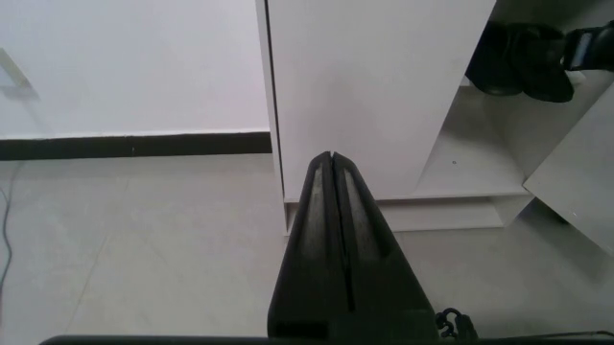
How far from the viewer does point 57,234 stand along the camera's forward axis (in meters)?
0.570

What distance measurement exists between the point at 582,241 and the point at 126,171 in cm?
90.5

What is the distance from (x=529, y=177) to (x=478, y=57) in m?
0.216

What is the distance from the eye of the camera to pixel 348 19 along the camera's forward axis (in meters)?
0.274

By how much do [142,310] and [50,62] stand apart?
43.7 cm

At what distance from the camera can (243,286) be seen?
0.515 metres

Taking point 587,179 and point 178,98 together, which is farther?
point 178,98

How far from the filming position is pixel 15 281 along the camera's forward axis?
0.519 metres

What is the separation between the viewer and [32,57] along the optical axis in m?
0.513

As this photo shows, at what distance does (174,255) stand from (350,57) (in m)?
0.445

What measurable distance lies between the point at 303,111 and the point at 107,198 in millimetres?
483

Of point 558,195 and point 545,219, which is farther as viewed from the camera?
point 545,219

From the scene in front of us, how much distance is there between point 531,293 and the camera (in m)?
0.510

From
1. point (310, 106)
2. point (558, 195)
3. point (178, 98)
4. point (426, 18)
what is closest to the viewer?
point (426, 18)

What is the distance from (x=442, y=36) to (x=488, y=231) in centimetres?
43.4

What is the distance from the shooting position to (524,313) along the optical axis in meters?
0.491

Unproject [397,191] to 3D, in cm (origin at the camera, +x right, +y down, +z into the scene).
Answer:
(14.2, 2.2, 47.3)

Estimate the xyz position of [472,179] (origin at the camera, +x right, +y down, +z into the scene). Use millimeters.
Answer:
(274, 5, 502)

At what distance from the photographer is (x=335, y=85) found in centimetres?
32.4

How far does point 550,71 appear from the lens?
0.368m

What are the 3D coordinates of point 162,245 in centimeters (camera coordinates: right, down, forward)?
(-25.1, 12.4, 55.7)

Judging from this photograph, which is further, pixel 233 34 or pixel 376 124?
pixel 233 34

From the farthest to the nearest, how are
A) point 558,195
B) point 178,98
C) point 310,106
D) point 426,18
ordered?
point 178,98 > point 558,195 > point 310,106 > point 426,18
